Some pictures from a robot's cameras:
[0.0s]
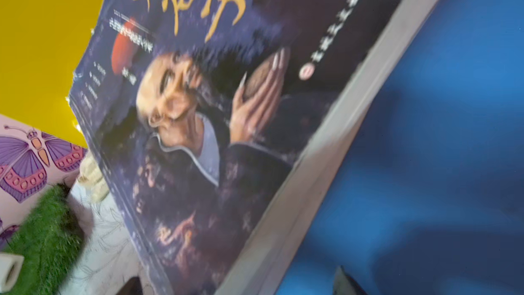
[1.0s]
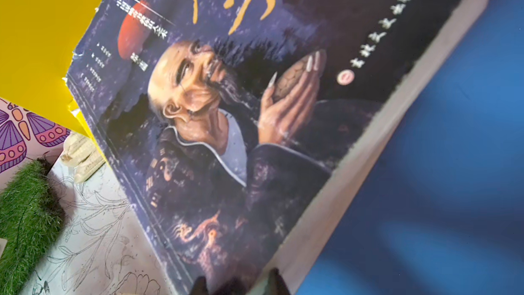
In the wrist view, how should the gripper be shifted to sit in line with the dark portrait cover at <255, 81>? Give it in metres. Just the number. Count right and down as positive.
0.009, -0.053
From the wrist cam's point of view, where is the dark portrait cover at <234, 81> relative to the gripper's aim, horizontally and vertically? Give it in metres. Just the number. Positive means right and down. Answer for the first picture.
0.001, -0.053
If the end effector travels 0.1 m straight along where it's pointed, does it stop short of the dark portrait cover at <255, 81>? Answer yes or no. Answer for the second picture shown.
No
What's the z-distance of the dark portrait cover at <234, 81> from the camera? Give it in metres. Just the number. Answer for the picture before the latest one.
0.112
